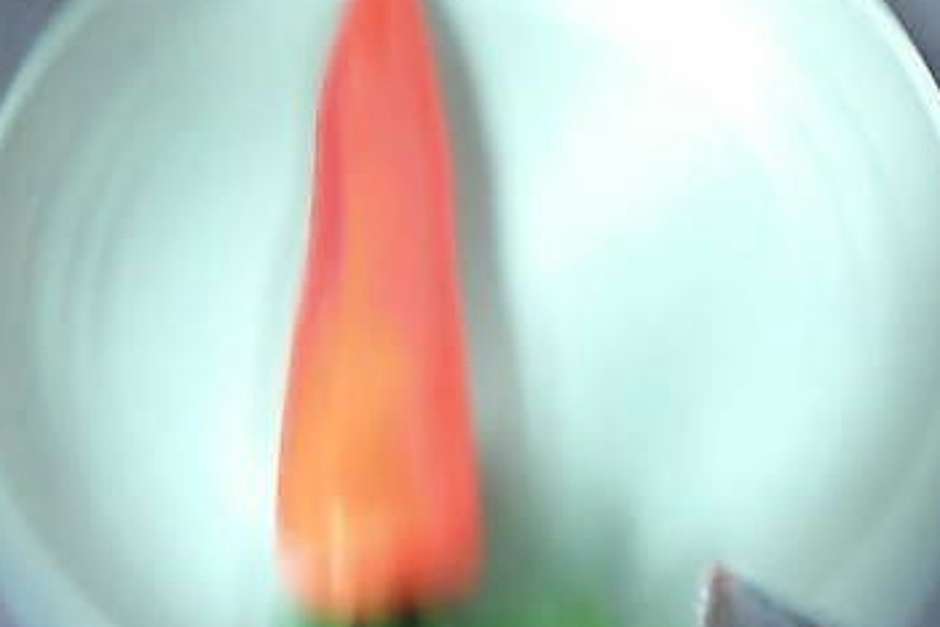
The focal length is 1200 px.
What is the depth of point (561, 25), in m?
0.251
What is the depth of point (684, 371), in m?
0.240
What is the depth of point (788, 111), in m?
0.235
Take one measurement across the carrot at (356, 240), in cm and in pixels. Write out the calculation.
True size ≈ 11.7 cm
Endpoints: (340, 31), (386, 616)
Apparent size = √((386 - 340)² + (616 - 31)²) = 587 px
